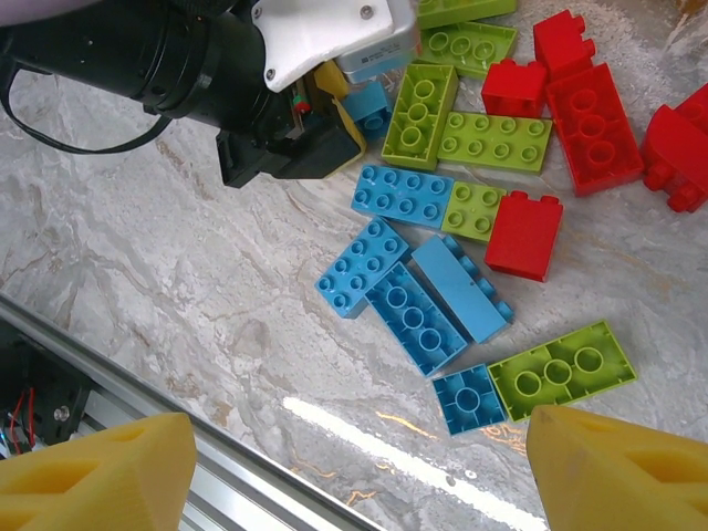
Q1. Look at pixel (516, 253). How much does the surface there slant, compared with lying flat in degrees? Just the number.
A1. 0

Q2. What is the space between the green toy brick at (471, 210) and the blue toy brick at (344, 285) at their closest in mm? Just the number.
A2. 23

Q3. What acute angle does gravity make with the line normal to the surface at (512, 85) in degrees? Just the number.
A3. 3

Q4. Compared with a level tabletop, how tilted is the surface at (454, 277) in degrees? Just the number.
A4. 1

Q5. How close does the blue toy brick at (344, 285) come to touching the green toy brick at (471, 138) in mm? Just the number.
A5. 52

